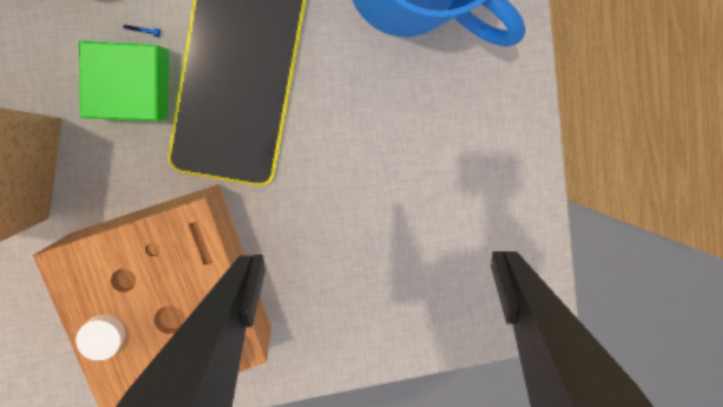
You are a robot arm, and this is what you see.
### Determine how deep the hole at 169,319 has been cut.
0.3 inches

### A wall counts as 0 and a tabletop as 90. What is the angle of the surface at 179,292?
90 deg

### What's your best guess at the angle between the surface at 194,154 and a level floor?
0 deg

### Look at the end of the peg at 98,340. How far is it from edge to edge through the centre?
0.9 inches

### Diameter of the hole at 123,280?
0.6 inches

